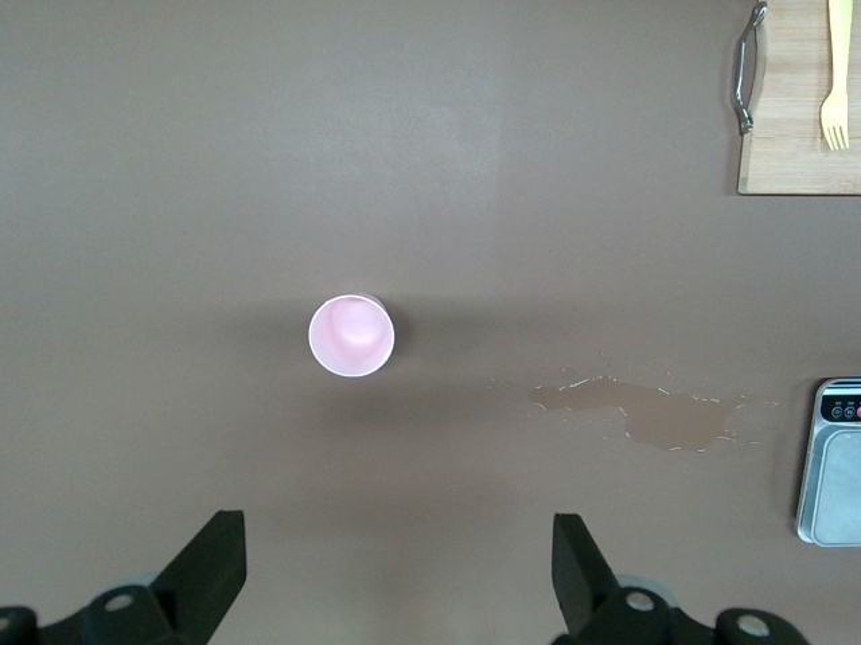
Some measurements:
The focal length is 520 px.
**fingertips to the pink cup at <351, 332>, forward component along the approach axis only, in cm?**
38.7 cm

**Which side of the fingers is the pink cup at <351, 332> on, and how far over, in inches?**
Left: 3.0 in

